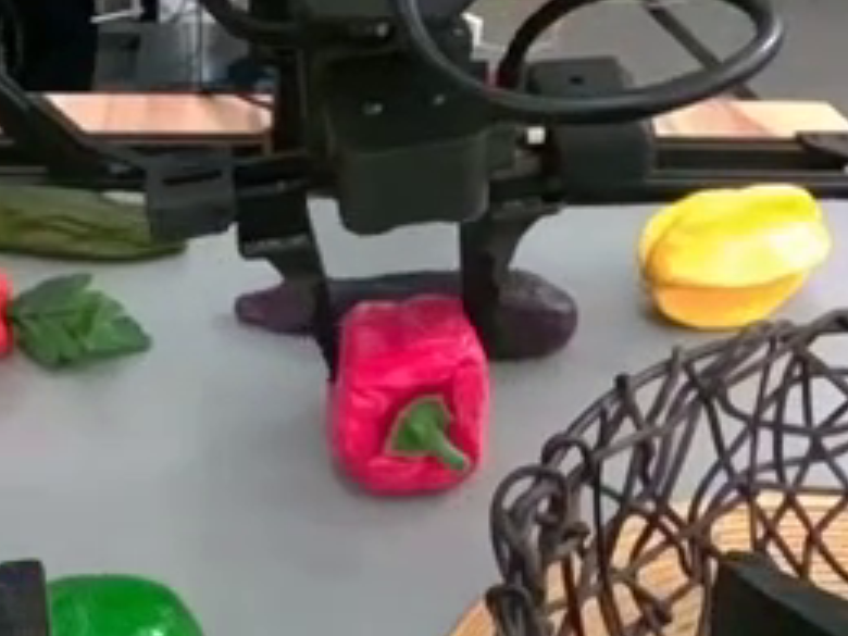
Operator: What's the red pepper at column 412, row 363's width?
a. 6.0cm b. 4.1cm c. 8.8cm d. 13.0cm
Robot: a
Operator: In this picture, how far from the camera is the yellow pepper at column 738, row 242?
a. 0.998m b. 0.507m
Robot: b
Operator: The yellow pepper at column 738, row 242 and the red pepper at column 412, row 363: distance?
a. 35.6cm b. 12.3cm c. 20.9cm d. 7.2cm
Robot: c
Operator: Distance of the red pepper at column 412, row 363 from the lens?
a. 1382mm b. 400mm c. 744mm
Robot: b
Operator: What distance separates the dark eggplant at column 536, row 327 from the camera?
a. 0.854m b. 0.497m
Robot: b
